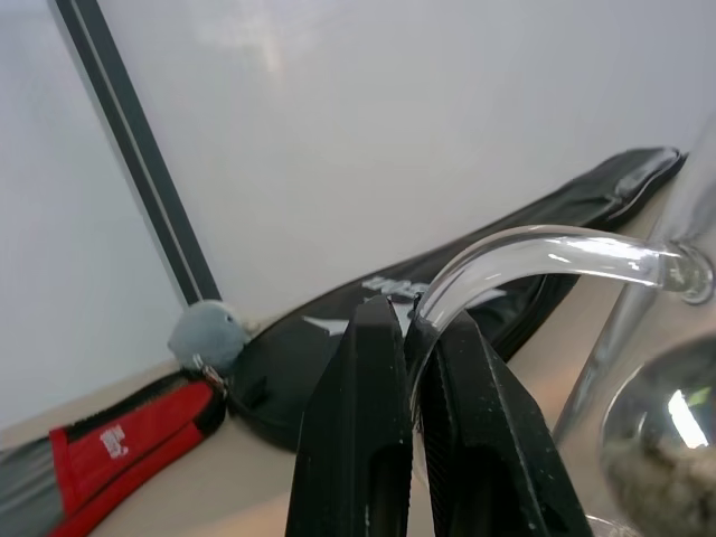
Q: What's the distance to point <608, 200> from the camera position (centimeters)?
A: 46.2 cm.
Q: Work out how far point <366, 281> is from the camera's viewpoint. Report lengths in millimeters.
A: 479 mm.
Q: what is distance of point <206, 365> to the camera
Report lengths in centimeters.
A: 39.1 cm.
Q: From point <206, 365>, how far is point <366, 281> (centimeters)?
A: 18.2 cm.
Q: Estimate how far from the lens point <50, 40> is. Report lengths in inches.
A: 23.3 in.
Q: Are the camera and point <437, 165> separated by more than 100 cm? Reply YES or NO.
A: NO.
